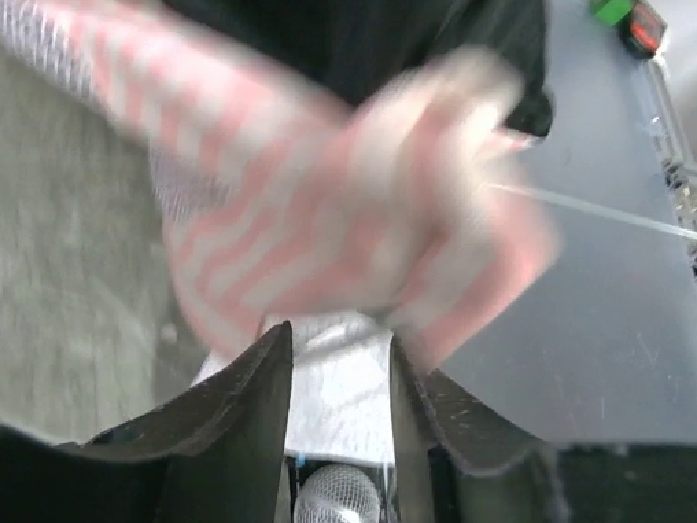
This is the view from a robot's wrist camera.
How far from the camera would you say the point at column 395, row 176 is (meters)?
Answer: Around 0.086 m
Am I right that the striped cloth seen at column 338, row 205 is closer to the camera than the point at column 671, row 184, or not?
Answer: Yes
What depth would a depth sensor at the camera report for the point at column 290, row 437 (meters)?
Answer: Around 0.325 m
Given 0.7 m, is the point at column 19, row 236 nearer the camera than that?
Answer: Yes
Which sits closer to the camera, the point at column 679, row 288 or the point at column 232, row 131, in this frame?
Answer: The point at column 232, row 131
I need the actual distance from the point at column 679, row 288 to the striped cloth seen at column 338, row 205, not the on-screen one. Measure in meters.
Answer: Around 0.618 m
